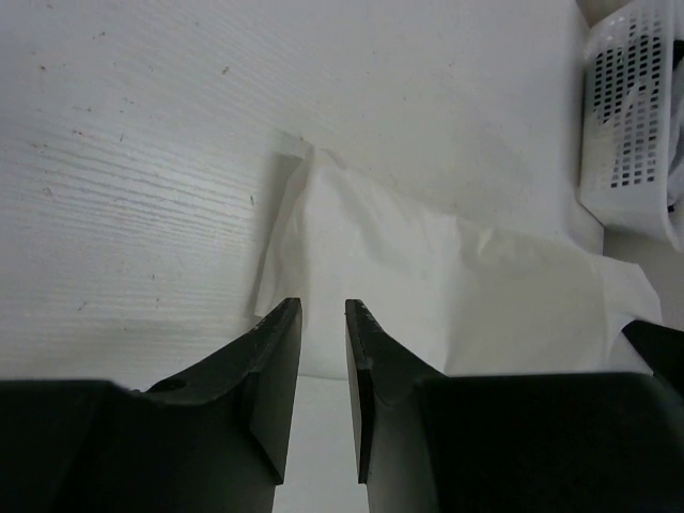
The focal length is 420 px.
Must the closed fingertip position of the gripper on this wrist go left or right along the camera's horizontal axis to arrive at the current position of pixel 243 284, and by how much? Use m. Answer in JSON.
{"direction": "left", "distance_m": 0.042}

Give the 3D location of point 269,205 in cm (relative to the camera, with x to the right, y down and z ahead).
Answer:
(-3.5, -3.0, 22.5)

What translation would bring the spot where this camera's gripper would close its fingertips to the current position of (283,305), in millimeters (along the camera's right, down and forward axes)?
(-12, -2, -11)

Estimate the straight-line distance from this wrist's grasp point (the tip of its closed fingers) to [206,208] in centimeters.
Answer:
8.6

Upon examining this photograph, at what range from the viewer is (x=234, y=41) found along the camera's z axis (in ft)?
0.683

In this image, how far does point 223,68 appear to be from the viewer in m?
0.205

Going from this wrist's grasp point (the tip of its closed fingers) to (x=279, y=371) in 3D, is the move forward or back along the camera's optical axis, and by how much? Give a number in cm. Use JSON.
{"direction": "back", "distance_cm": 3.8}

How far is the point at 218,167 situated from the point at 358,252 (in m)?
0.094

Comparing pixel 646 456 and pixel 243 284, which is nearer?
pixel 646 456

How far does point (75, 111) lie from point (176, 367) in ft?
0.375

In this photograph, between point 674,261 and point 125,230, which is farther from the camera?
point 674,261

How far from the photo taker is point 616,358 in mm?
288

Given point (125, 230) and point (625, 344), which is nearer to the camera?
point (125, 230)

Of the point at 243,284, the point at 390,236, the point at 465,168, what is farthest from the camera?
the point at 465,168

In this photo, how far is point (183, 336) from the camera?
19.2 cm

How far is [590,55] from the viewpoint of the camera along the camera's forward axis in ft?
1.975

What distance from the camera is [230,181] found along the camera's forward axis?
208 millimetres

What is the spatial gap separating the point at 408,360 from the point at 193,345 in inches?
5.32

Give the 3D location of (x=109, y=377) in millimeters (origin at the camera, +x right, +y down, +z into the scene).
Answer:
(-92, 47, 170)

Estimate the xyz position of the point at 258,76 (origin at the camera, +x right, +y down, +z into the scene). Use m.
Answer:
(-0.040, -0.098, 0.218)

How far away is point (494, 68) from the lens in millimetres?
407

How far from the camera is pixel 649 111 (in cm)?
52.0

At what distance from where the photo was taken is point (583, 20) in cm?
60.4

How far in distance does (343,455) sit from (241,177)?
0.183 metres

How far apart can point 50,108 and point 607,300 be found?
0.344 m

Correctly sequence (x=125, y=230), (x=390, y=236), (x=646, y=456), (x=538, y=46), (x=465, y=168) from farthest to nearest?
(x=538, y=46)
(x=465, y=168)
(x=390, y=236)
(x=125, y=230)
(x=646, y=456)
